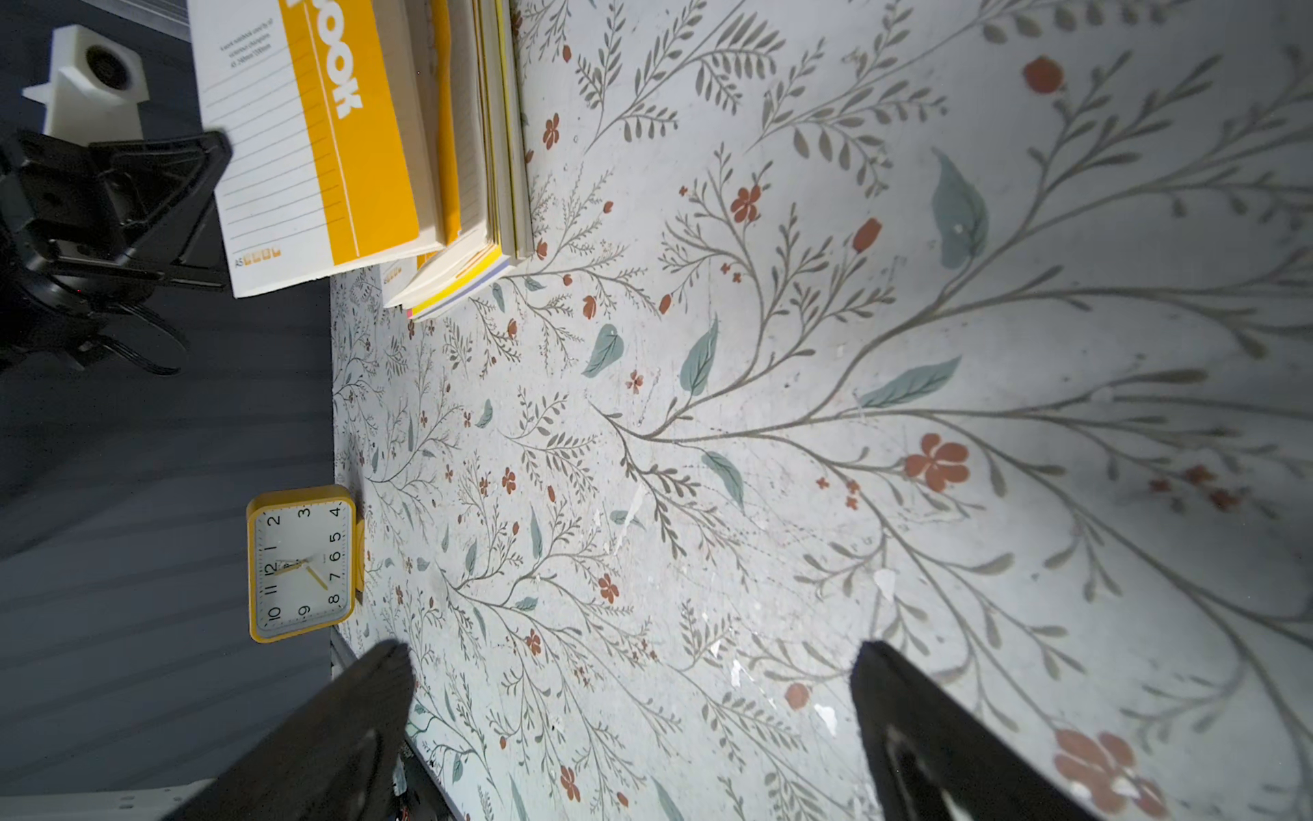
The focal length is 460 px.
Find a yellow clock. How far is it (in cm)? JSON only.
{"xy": [302, 562], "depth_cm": 51.2}
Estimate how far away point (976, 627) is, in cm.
13.1
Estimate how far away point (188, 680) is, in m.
0.574
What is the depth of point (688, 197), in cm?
19.8
